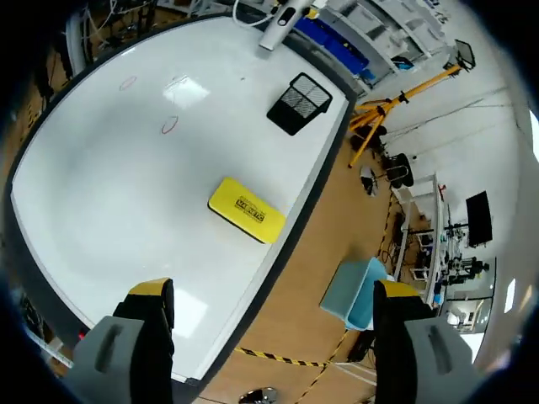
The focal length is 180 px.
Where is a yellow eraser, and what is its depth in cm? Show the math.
Position in the image: (247, 211)
Edges: (216, 189), (280, 233)
Apparent size = √((280 − 216)² + (233 − 189)²) = 78 px
True size ≈ 11.0 cm
Distance = focal length × true size ÷ apparent size = 180 × 11.0 ÷ 78 = 25.4 cm
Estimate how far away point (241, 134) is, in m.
0.288
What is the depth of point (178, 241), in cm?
21.3
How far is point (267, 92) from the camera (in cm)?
33.9
